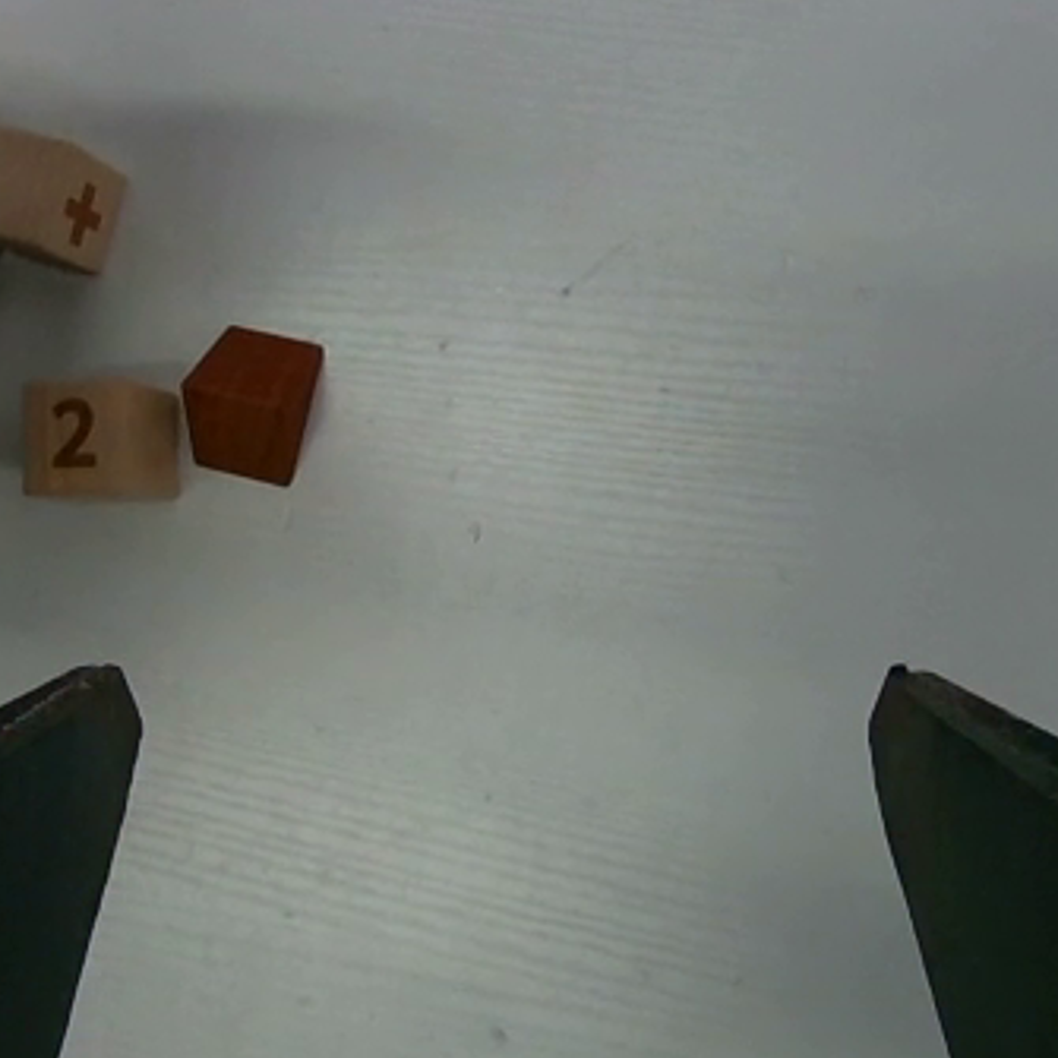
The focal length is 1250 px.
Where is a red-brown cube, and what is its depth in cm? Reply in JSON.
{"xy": [247, 399], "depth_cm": 32.2}
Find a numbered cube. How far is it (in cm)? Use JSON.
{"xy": [102, 434], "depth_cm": 32.0}
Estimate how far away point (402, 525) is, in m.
0.334
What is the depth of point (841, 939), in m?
0.308
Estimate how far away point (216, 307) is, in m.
0.347
